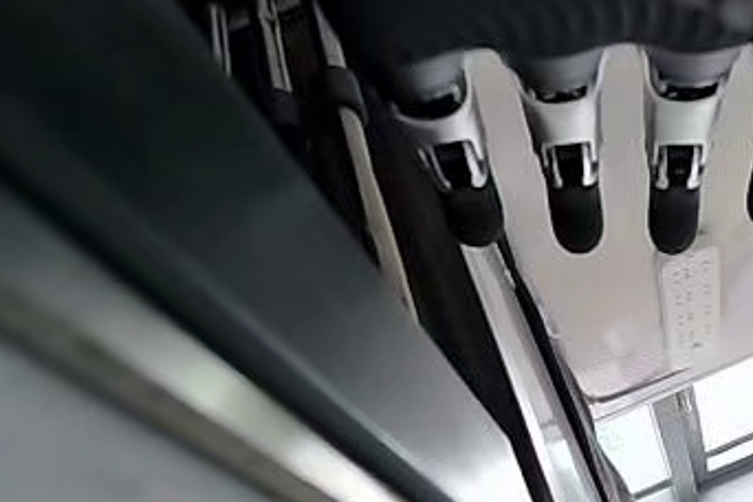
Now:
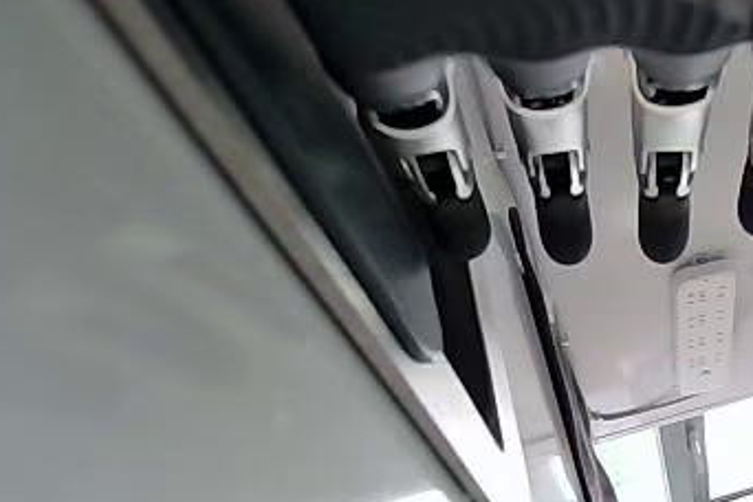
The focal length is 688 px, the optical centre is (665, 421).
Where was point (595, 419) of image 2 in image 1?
[592, 404]
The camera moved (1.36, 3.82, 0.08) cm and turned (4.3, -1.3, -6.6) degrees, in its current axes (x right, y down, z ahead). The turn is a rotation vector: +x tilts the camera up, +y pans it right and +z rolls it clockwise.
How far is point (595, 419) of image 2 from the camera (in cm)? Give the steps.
Match in image 1: (592, 404)
Lens distortion: small
With the camera's turn undone = (592, 404) rotated by (-4.3, 1.3, 6.6) degrees = (607, 448)
Disparity in y = 448 - 419 = 29 px
Pixels from centre = 448 - 421 = 27 px
Depth = (focal length × move down - pixels from centre × move ahead) / disparity = (688 × 3.82 - 27 × 0.08) / 29 = (2628.16 - 2.16) / 29 = 2626 / 29 = 90.6 cm
